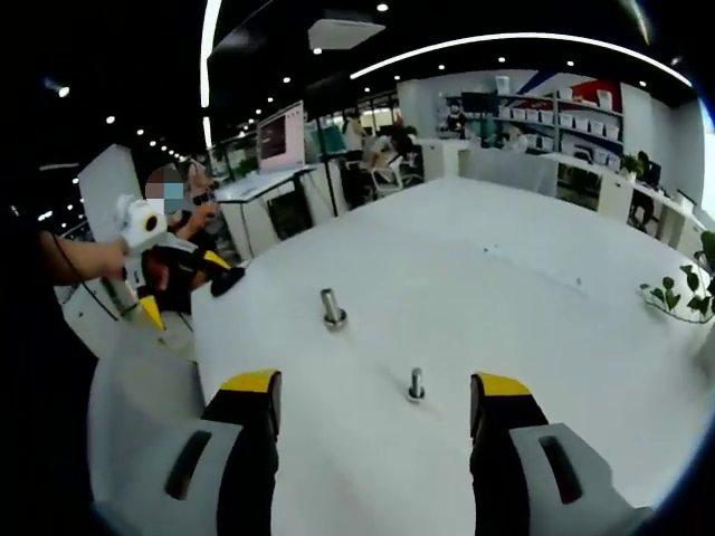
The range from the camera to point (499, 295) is 342 mm.
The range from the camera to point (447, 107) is 3323 mm.
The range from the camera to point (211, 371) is 301 mm.
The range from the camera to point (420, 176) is 3174 mm.
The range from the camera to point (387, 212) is 715 mm.
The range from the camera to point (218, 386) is 276 mm.
